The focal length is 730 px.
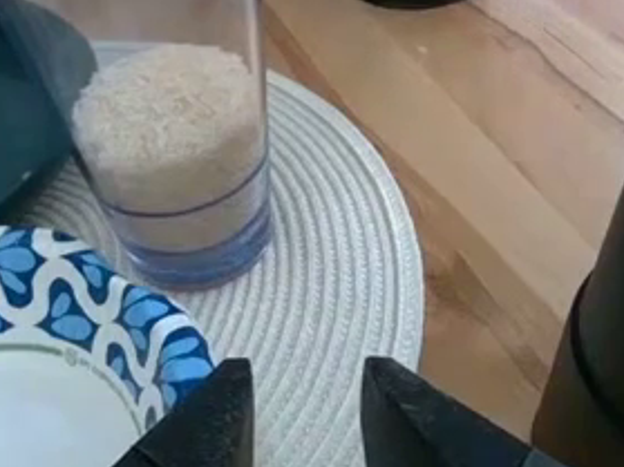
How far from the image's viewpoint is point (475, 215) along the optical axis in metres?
0.294

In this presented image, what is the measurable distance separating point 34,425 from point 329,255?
0.408 feet

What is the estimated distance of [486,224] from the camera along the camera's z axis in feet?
0.951

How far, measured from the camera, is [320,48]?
0.391 metres

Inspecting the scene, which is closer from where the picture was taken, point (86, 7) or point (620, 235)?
point (620, 235)

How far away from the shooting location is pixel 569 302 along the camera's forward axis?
0.260 meters

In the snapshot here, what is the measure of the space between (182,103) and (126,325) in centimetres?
6.9

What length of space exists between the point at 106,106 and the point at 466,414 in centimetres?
15.6

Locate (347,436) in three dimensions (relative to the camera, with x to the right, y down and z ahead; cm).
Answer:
(1.1, 6.4, 22.8)

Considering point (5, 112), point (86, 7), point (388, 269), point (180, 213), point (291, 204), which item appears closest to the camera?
point (86, 7)

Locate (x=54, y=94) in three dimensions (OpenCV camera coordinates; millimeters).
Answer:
(-76, -41, 213)

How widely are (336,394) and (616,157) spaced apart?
161 mm

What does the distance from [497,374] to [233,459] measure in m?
0.183

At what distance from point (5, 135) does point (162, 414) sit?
0.203 meters

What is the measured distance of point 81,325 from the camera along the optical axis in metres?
0.239

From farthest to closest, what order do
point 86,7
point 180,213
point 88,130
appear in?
point 180,213 > point 88,130 > point 86,7

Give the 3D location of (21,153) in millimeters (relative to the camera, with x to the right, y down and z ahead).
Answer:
(-137, -38, 335)

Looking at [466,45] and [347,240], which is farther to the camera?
[466,45]

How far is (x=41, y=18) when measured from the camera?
18.5 centimetres

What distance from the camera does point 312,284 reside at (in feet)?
0.898

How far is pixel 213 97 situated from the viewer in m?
0.218

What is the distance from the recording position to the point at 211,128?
8.86 inches

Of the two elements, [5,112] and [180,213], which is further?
[5,112]
